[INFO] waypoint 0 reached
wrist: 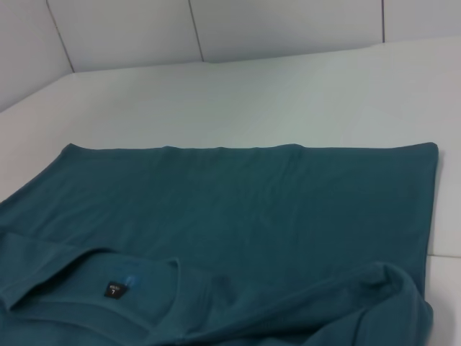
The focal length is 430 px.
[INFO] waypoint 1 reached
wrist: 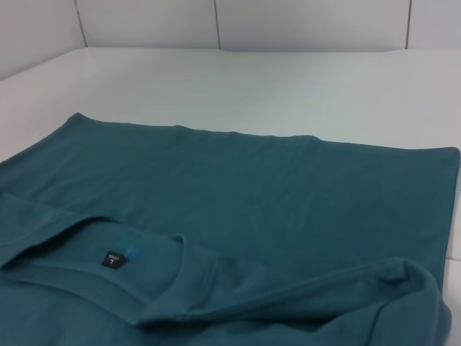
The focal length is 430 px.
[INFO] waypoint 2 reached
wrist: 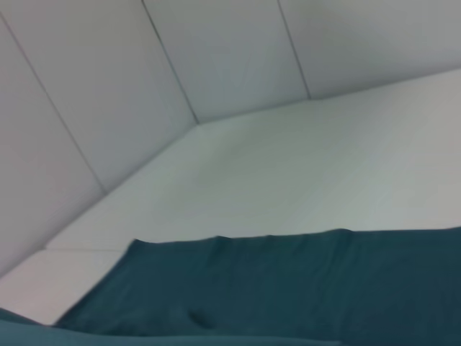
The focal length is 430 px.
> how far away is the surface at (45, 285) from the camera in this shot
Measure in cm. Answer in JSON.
{"result_cm": 74.7}
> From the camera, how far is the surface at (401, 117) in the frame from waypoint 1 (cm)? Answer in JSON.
{"result_cm": 57.8}
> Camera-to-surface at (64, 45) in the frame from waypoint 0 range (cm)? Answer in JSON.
{"result_cm": 111.3}
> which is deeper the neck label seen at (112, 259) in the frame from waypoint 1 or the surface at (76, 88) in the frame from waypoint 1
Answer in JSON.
{"result": "surface at (76, 88) in the frame from waypoint 1"}
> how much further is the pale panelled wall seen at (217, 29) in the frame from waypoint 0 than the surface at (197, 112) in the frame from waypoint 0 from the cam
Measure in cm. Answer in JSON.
{"result_cm": 19.8}
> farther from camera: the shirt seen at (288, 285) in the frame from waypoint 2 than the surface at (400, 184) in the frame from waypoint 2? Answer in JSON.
{"result": false}
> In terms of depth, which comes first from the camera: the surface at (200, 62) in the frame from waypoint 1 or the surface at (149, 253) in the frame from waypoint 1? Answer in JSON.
{"result": "surface at (149, 253) in the frame from waypoint 1"}
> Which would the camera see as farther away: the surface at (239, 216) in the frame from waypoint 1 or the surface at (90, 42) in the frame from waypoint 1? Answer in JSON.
{"result": "surface at (90, 42) in the frame from waypoint 1"}
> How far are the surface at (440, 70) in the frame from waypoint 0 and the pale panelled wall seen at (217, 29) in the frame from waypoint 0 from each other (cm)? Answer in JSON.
{"result_cm": 46.4}
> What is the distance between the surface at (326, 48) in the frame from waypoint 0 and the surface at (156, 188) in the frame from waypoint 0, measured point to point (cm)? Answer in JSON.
{"result_cm": 52.1}
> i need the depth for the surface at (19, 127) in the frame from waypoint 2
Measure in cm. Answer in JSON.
{"result_cm": 91.7}
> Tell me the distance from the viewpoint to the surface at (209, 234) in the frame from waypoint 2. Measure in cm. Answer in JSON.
{"result_cm": 66.9}
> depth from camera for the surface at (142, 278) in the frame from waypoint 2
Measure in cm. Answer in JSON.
{"result_cm": 63.4}
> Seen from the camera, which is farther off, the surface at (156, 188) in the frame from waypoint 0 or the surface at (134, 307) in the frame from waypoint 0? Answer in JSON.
{"result": "surface at (156, 188) in the frame from waypoint 0"}
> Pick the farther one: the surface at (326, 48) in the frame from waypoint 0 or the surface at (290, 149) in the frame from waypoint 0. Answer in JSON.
{"result": "surface at (326, 48) in the frame from waypoint 0"}
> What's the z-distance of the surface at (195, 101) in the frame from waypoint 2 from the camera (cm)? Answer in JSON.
{"result_cm": 127.2}
